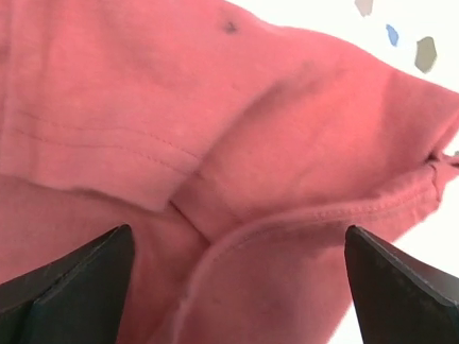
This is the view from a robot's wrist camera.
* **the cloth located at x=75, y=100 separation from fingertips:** 2.8 in.
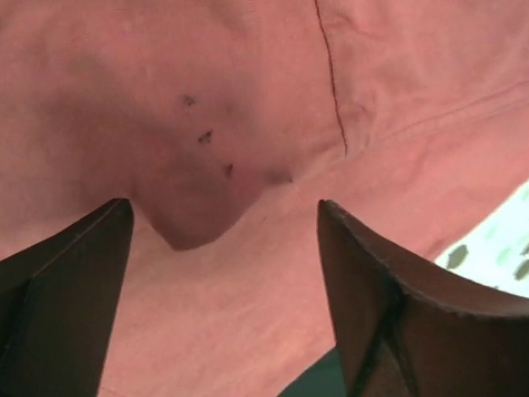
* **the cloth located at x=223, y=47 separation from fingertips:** 2.1 in.
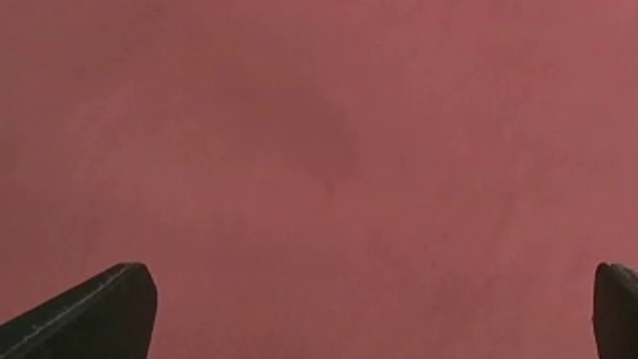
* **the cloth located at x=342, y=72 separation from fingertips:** 6.4 in.
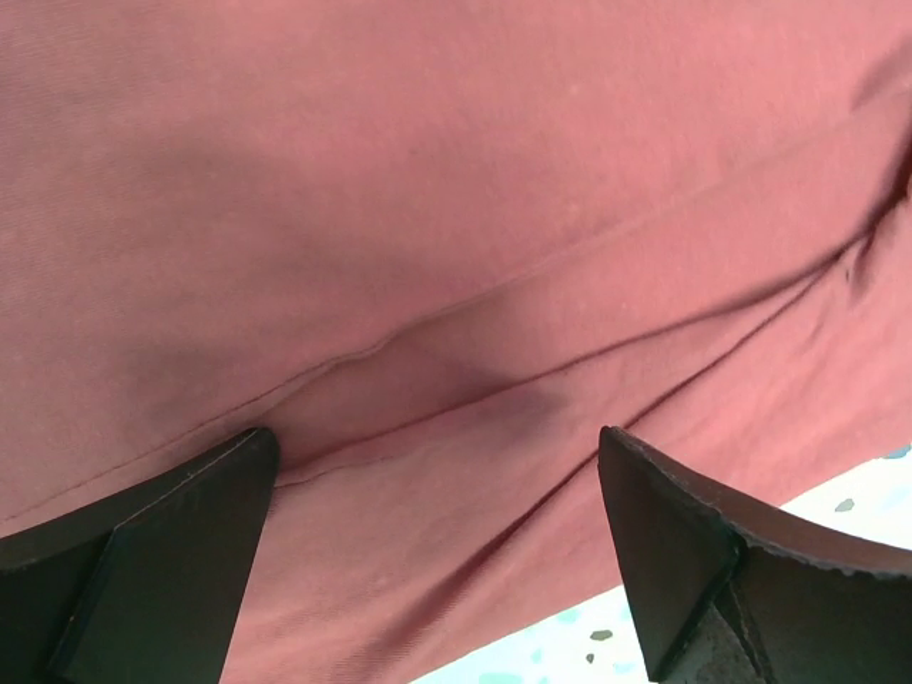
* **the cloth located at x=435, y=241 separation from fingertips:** 2.0 in.
